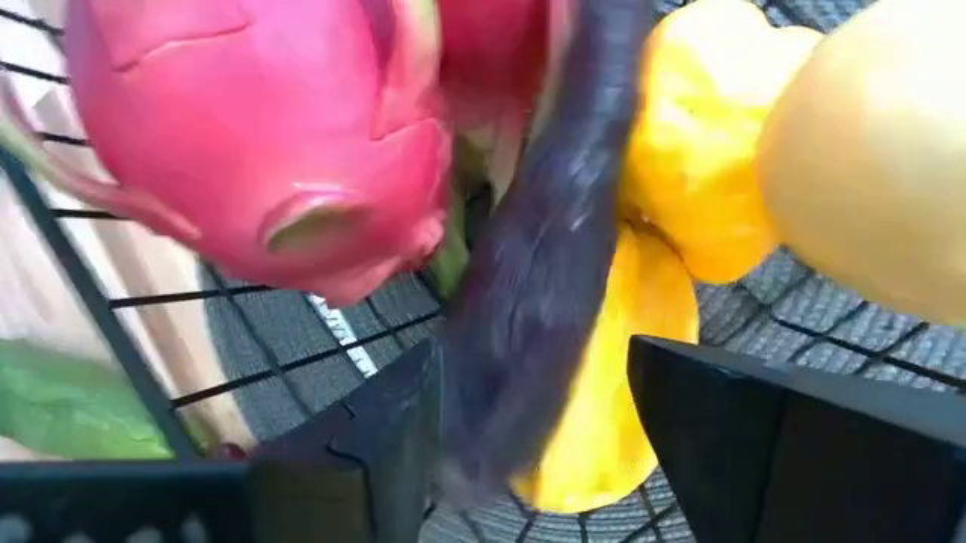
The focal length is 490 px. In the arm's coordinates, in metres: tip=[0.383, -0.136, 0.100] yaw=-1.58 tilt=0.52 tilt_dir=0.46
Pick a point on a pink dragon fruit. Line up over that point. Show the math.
Pink dragon fruit: pixel (260, 103)
Going straight down, the gripper lands at: (539, 356)
Error right in the image ≈ -0.053 m
Error up in the image ≈ 0.053 m
Image right, in the arm's axes = (cos(yaw), sin(yaw)) = (cos(-1.58), sin(-1.58)) = (-0.009, -1.000)
Image up, in the arm's axes = (-sin(yaw), cos(yaw)) = (1.000, -0.009)
Move = error right × image right + error up × image up = -0.053 × (-0.009, -1.000) + 0.053 × (1.000, -0.009) = (0.053, 0.053) m
Target = tip + move = (0.383, -0.136) + (0.053, 0.053) = (0.436, -0.083) m
Distance to move = √(0.053² + 0.053²) = 0.075 m
Lined up before the move (within 0.02 m)? 0.075 ≥ 0.02, so no
